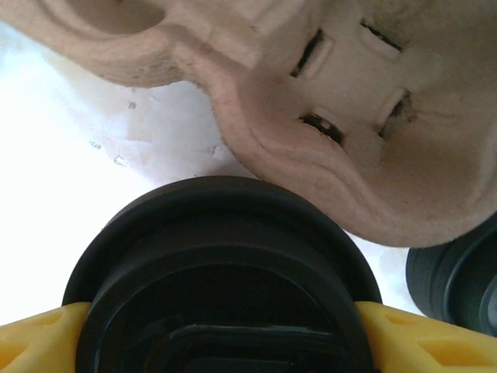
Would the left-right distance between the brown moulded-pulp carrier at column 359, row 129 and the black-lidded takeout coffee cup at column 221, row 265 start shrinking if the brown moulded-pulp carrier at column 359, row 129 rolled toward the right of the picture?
No.

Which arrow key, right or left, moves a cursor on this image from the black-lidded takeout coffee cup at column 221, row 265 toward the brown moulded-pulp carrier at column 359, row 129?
Right.

